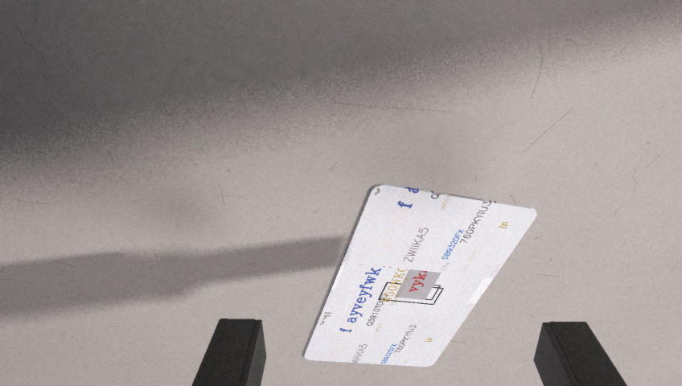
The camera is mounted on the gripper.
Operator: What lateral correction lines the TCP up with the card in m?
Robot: right: 0.009 m
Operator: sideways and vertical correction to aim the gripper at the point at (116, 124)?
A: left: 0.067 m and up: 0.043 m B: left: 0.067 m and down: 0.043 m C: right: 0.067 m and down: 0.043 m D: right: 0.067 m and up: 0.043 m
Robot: A
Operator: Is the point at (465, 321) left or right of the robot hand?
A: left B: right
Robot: B
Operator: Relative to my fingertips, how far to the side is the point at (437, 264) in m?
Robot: right: 0.017 m
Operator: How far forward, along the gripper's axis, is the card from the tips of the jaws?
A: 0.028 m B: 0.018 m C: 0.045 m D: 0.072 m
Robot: C
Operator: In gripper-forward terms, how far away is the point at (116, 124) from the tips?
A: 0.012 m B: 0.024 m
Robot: B
